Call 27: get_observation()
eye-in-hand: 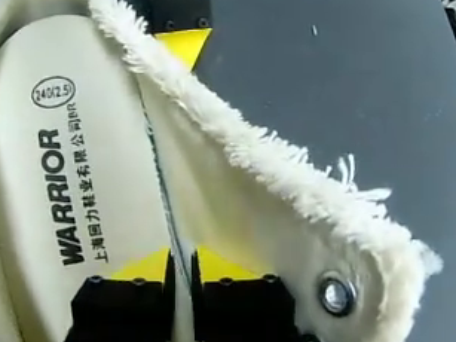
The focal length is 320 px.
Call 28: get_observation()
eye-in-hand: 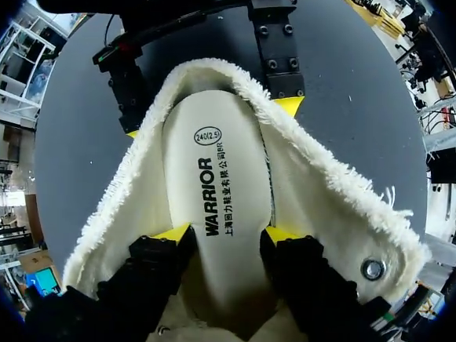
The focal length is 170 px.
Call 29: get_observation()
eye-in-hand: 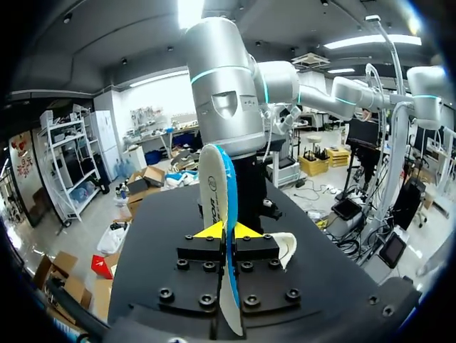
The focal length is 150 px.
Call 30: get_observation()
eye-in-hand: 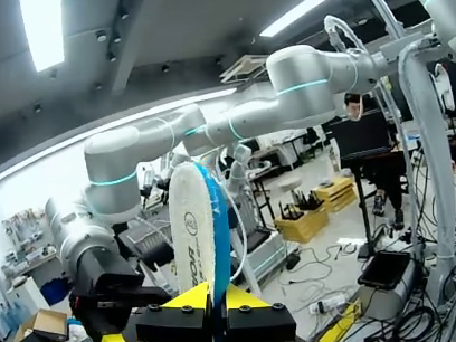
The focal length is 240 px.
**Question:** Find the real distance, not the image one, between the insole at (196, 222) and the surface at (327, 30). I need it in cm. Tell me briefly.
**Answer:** Best guess: 82.1cm.

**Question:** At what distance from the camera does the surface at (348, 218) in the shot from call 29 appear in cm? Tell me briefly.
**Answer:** Roughly 82.4cm from the viewpoint.

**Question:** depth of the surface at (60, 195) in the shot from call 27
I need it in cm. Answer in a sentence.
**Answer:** I'd estimate 9.8cm.

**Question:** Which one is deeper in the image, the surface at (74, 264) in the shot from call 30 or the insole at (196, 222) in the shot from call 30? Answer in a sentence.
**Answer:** The surface at (74, 264) in the shot from call 30 is farther.

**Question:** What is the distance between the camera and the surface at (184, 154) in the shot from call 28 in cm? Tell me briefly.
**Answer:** About 10.2cm.

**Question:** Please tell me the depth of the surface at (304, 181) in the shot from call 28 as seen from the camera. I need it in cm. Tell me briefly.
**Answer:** About 7.1cm from the camera.

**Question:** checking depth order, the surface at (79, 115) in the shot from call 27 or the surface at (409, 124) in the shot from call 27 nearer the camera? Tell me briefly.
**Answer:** The surface at (79, 115) in the shot from call 27.

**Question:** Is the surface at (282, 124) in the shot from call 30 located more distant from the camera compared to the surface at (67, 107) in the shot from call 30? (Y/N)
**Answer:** N

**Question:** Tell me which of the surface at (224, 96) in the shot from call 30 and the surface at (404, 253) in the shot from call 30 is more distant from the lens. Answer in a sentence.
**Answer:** My answer is the surface at (224, 96) in the shot from call 30.

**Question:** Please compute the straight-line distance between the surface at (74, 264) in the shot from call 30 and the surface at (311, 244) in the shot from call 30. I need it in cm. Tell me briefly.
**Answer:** ~211.7cm

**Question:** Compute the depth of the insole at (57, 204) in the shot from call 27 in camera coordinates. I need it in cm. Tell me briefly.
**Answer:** Somewhere near 9.8cm.

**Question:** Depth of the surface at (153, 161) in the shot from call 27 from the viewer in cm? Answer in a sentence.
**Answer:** I'd estimate 10.5cm.

